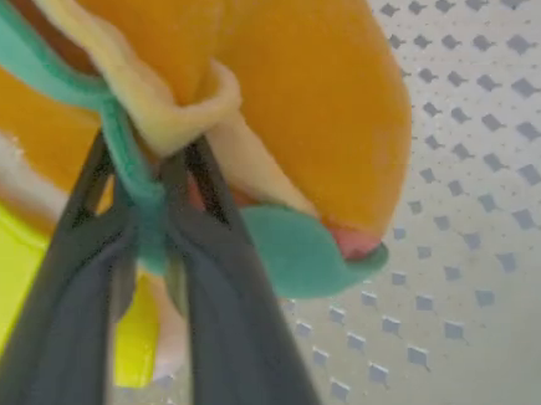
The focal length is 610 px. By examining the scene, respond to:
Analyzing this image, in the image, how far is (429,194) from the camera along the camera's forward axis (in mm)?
209

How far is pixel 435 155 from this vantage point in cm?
21.3

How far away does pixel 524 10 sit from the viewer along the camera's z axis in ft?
0.587

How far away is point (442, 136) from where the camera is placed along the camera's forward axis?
0.696 feet

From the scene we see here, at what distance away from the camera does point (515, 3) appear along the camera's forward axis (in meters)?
0.182

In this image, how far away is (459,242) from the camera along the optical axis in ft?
0.631

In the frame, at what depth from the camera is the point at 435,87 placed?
0.215 meters
